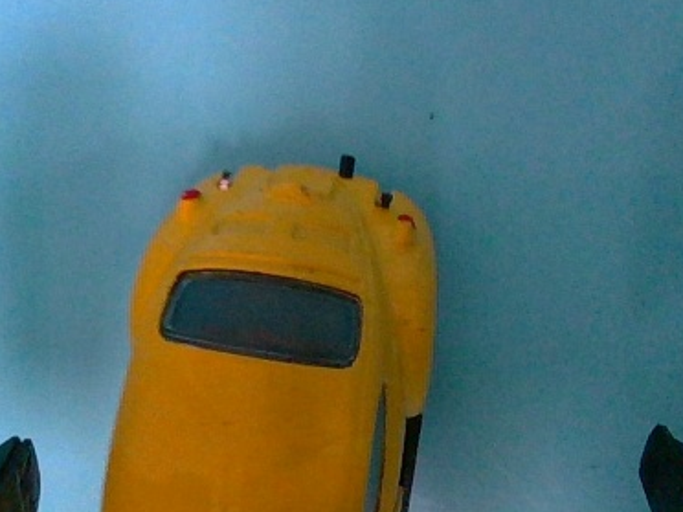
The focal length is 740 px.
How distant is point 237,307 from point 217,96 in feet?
0.189

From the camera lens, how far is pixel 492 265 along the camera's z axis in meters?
0.131

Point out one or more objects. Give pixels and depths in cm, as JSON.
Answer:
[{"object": "yellow beetle toy", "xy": [265, 443], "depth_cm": 8.6}]

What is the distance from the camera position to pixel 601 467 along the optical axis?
128mm

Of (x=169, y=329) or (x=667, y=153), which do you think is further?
(x=667, y=153)

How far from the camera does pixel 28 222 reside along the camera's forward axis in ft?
0.463

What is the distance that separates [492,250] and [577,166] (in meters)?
0.020

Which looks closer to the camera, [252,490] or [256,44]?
[252,490]

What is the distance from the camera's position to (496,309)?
130 millimetres

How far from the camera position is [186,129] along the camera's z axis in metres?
0.138

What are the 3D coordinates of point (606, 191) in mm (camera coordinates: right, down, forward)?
(45, -11, 130)

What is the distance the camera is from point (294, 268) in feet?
0.318

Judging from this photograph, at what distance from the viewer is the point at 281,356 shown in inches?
3.55

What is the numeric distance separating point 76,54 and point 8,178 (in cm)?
2.8

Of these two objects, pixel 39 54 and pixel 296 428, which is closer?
pixel 296 428

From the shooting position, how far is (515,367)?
0.425 feet

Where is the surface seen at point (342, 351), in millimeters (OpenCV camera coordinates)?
(0, 12, 92)
